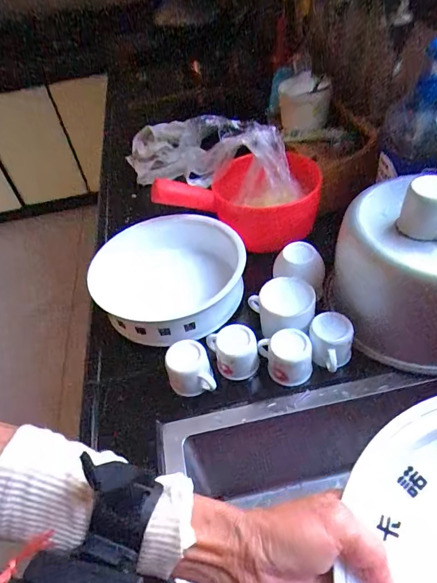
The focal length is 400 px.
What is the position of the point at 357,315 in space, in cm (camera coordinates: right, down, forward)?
(16.8, 2.9, 48.0)

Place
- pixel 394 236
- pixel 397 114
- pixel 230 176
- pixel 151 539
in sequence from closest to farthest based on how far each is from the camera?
pixel 151 539 → pixel 394 236 → pixel 397 114 → pixel 230 176

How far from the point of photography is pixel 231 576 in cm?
24.2

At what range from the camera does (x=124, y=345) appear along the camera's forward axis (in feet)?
1.812

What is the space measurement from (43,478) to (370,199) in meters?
0.452

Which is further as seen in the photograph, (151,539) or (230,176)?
(230,176)

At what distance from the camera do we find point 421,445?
0.273m

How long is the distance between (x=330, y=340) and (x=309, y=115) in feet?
1.689

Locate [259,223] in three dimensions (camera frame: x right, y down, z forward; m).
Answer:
(0.067, -0.111, 0.647)

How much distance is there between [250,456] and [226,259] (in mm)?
314

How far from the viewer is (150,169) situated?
895mm

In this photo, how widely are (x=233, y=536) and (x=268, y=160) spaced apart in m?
0.496

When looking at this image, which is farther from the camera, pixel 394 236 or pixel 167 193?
pixel 167 193

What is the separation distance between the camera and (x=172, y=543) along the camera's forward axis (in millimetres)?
244

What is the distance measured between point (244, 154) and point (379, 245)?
308 millimetres

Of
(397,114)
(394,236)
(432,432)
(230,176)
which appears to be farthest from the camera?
(230,176)

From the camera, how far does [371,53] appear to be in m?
0.647

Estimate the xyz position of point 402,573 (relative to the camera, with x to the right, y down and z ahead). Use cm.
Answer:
(11.6, 17.8, 25.0)

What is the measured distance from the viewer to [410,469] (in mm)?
270

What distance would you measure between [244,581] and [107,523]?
9.0 centimetres

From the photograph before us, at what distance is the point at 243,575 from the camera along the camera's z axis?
0.785 feet

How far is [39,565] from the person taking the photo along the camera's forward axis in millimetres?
238

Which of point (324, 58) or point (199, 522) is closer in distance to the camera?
point (199, 522)
